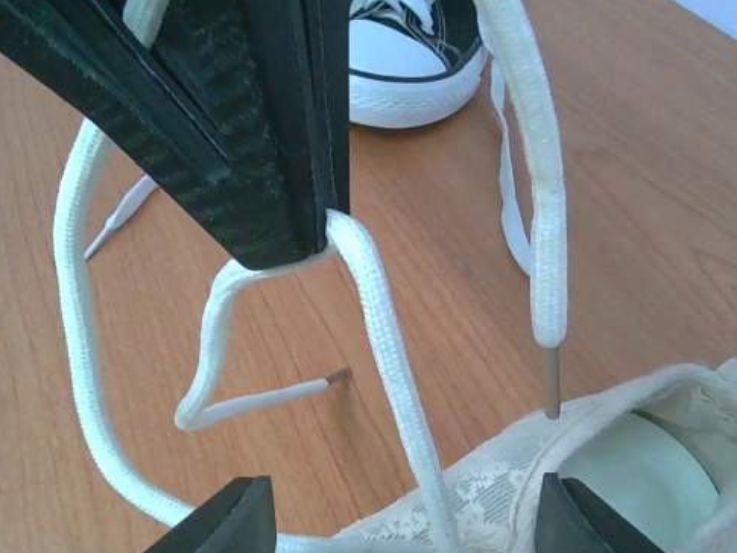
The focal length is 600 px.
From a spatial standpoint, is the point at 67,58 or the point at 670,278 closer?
the point at 67,58

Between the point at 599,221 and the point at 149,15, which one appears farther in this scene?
the point at 599,221

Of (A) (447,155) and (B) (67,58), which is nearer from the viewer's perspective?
(B) (67,58)

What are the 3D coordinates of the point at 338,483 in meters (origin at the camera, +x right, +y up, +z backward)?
(-0.011, -0.075, -0.213)

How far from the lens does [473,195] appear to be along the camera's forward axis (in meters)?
0.32

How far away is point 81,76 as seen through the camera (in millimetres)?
85

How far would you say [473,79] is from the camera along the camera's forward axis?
361mm

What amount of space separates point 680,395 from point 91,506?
0.19 meters

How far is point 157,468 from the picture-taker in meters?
0.22

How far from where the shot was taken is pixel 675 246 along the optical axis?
11.69 inches

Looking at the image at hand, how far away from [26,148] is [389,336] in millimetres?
321

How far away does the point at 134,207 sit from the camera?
0.30 meters

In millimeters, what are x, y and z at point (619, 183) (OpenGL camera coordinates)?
(141, 53, -329)

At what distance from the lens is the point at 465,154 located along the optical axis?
1.120 feet

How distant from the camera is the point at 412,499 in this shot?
0.15 m

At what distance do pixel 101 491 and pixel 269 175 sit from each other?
17.6 centimetres

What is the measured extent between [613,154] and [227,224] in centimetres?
31.1

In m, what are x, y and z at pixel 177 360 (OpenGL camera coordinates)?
(-0.078, -0.035, -0.246)

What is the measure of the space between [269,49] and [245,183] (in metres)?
0.02

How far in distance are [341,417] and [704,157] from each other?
272 millimetres

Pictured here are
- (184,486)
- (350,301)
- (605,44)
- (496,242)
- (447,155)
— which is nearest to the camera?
(184,486)

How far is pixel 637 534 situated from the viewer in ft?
0.23

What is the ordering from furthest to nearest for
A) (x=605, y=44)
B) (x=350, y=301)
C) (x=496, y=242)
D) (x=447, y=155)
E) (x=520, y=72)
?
1. (x=605, y=44)
2. (x=447, y=155)
3. (x=496, y=242)
4. (x=350, y=301)
5. (x=520, y=72)
